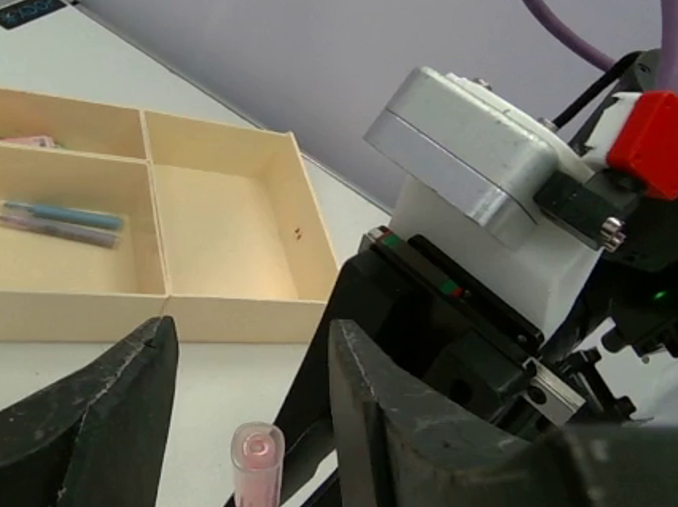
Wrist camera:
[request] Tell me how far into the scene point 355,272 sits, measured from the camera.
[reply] About 18.7 cm from the camera.
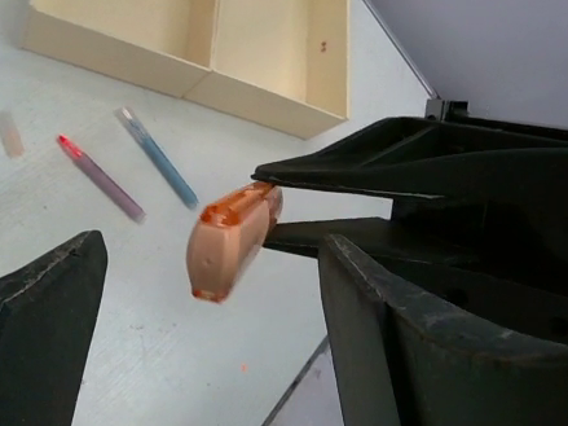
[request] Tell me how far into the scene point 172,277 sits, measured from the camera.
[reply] About 48.1 cm from the camera.
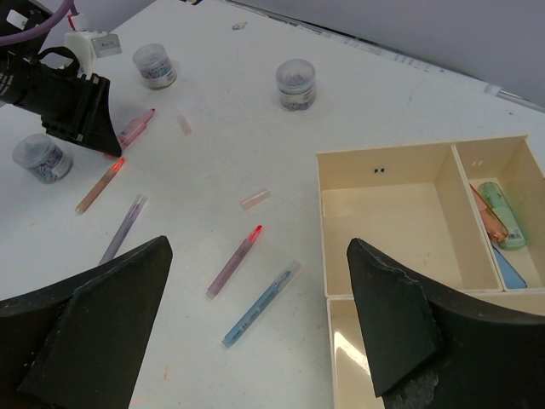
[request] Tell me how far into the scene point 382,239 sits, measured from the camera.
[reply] About 38.9 cm from the camera.
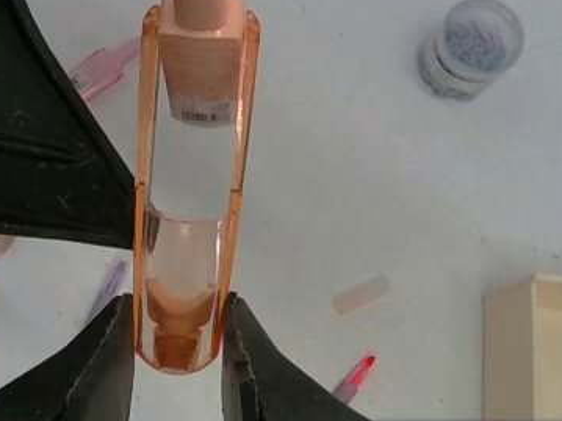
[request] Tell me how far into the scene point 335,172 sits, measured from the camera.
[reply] About 46.4 cm from the camera.
